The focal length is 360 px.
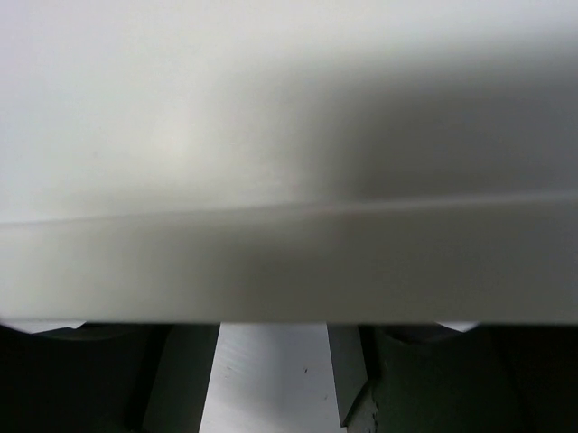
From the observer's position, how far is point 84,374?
5.1 centimetres

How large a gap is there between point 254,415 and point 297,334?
52 millimetres

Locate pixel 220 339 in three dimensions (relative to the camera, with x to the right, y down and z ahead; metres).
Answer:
(-0.038, 0.066, 0.196)

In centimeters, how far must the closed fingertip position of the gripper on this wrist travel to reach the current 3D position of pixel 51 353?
10.8

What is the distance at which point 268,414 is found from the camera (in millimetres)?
190

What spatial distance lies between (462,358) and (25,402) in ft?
0.165

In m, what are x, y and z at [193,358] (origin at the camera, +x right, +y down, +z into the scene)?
(-0.027, 0.039, 0.100)

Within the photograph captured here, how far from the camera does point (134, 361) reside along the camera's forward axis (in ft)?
0.202

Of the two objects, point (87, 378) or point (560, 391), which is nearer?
point (560, 391)

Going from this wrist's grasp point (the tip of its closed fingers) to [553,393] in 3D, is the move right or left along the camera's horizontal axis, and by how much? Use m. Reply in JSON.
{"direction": "right", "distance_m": 0.029}

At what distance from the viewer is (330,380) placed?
0.184 m

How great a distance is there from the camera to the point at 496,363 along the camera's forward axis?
0.033 m

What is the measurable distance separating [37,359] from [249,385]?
16.7 cm

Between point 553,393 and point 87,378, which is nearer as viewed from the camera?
point 553,393

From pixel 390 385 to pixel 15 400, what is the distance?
0.050 meters

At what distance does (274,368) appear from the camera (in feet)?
0.623

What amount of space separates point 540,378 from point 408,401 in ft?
0.092

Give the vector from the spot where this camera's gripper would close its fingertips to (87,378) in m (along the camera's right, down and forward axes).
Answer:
(-0.024, 0.007, -0.097)

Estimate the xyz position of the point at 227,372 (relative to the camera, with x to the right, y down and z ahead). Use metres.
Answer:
(-0.034, 0.083, 0.195)

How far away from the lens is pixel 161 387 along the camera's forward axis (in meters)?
0.075

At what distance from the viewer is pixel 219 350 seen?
0.644ft

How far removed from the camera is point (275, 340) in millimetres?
190
